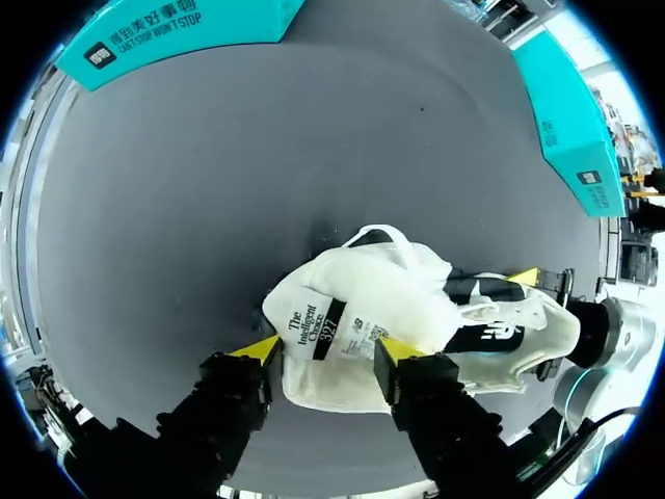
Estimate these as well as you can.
Estimate depth: the spot at pixel (x=456, y=226). Measure in centimeters. Roughly is fine. Return JSON. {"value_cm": 19}
What is the Euclidean distance between the spot at pixel (x=165, y=356) and the spot at pixel (x=456, y=226)? Measure in centimeters. Roughly is fine. Return JSON. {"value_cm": 32}
So how far is the spot at pixel (x=325, y=421) from the spot at pixel (x=376, y=161)? Measure in centimeters. Roughly is fine. Return JSON. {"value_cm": 26}
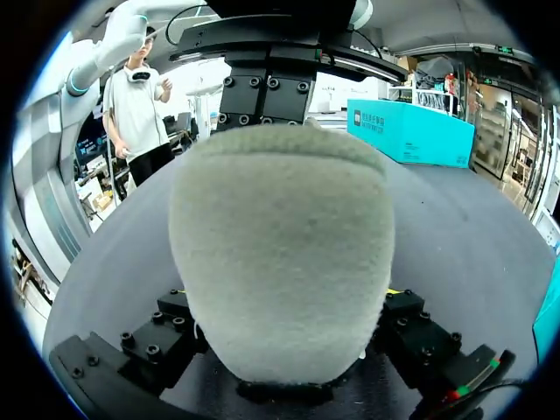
Estimate depth: the spot at pixel (x=282, y=248). Measure in centimeters. Roughly is fine. Return JSON. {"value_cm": 4}
What is the Euclidean distance between the spot at pixel (x=152, y=207) and the spot at pixel (x=178, y=320)? Measure in centimeters. Roughly is fine. Return JSON. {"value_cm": 29}
So how far is the spot at pixel (x=409, y=248) from the spot at pixel (x=165, y=208)? Measure in centimeters. Roughly is fine. Return JSON. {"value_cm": 34}
